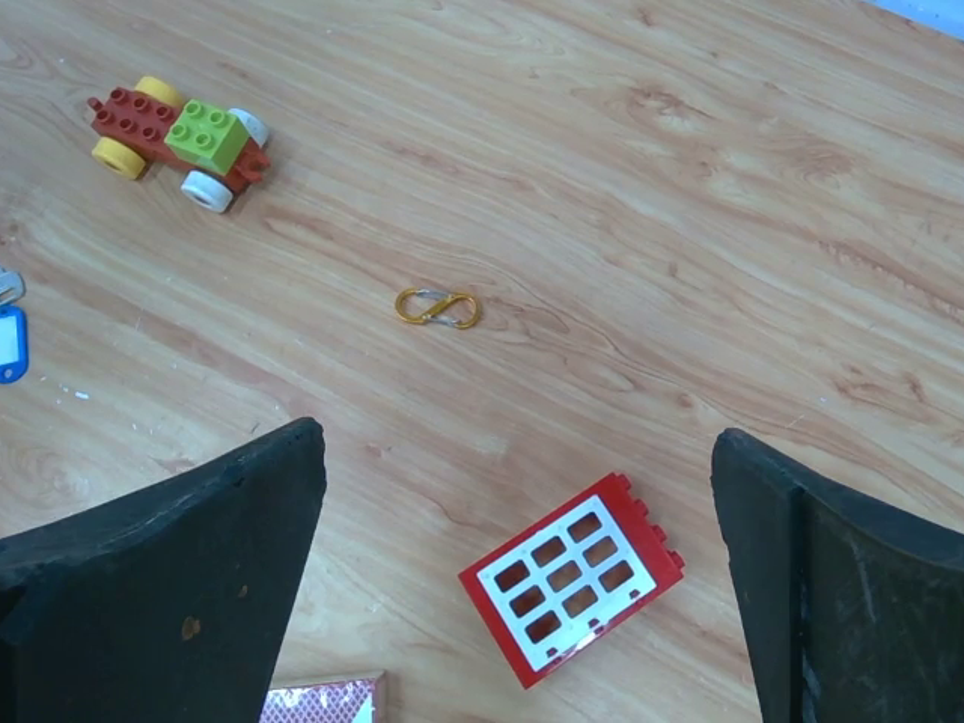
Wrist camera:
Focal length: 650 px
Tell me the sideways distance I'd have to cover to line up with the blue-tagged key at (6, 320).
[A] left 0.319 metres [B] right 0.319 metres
[A] left 0.319 metres

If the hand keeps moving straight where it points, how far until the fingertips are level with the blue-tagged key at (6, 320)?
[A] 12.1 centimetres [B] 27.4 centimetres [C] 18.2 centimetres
[C] 18.2 centimetres

